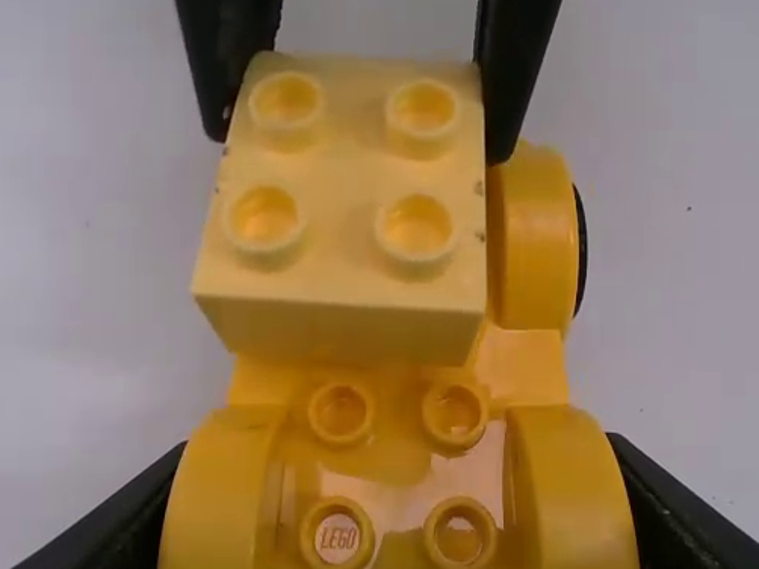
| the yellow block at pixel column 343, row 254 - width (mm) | 33 |
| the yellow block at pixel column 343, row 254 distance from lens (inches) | 2.7 |
